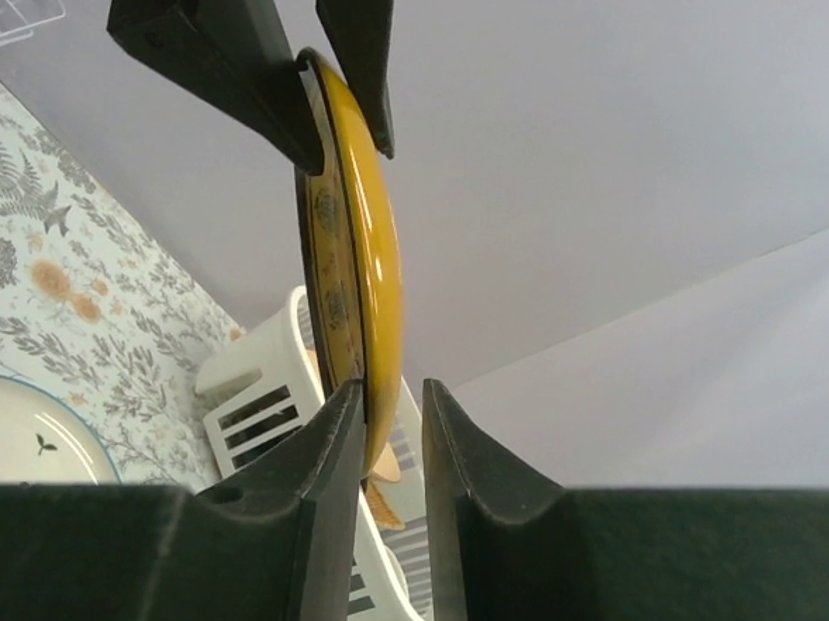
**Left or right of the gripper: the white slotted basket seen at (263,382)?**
left

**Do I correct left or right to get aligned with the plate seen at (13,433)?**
left

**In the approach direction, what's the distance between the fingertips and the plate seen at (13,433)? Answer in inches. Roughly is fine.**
4 inches

